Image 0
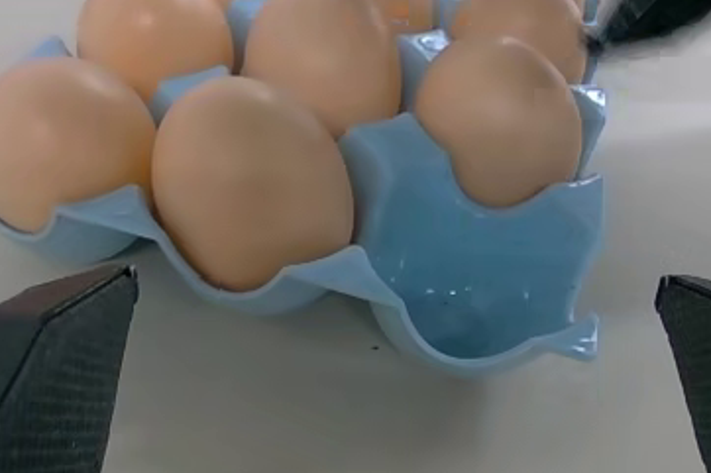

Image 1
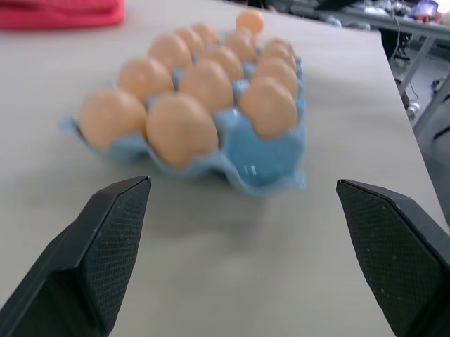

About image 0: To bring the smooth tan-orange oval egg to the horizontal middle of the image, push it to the left.
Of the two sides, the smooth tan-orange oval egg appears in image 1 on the left.
